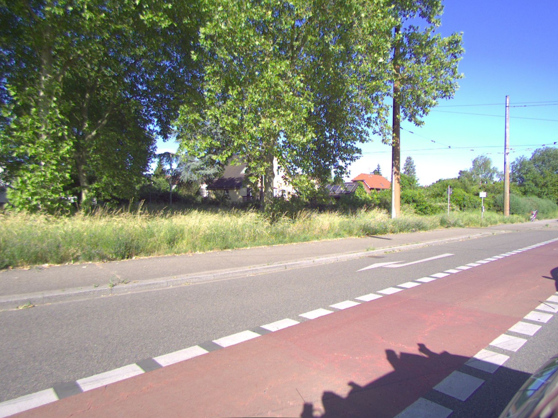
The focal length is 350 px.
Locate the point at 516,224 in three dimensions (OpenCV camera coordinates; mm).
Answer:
(16914, 1048, 25513)

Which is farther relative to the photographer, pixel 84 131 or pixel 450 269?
pixel 84 131

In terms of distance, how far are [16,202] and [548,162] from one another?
6754 centimetres

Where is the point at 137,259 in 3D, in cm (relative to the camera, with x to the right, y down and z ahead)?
(-338, 116, 817)

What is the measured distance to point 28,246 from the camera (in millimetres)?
7150

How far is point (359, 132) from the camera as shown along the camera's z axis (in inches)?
682

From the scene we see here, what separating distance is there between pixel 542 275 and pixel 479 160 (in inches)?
2884

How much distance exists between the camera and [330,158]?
20.8 metres

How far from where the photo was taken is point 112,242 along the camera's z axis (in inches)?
325

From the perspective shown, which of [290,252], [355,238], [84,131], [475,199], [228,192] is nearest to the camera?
[290,252]

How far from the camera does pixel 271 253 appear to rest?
964cm

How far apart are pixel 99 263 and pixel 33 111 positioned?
7451 millimetres

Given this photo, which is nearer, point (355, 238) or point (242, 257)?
point (242, 257)

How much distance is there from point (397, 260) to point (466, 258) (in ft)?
6.47

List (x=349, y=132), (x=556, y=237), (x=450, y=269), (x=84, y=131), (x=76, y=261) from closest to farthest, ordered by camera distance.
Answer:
(x=76, y=261), (x=450, y=269), (x=349, y=132), (x=556, y=237), (x=84, y=131)

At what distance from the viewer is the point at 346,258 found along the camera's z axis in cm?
991

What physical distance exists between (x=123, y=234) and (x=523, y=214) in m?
32.6

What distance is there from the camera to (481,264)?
889 centimetres

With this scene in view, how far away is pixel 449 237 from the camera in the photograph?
15.1 m

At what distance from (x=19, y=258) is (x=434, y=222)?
18014 mm

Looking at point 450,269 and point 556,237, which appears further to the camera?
point 556,237

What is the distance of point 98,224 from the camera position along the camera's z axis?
888 cm

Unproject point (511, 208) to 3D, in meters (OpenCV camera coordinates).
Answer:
(19.65, -0.02, 30.23)
